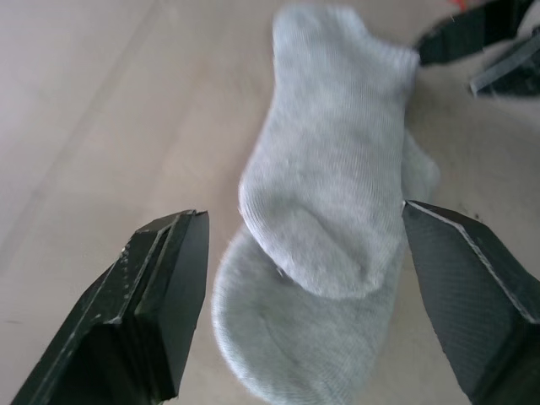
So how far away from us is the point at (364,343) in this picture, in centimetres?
13.2 centimetres.

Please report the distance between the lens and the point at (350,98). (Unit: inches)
6.8 inches.

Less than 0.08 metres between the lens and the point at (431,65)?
No.

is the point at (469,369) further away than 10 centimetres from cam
No.

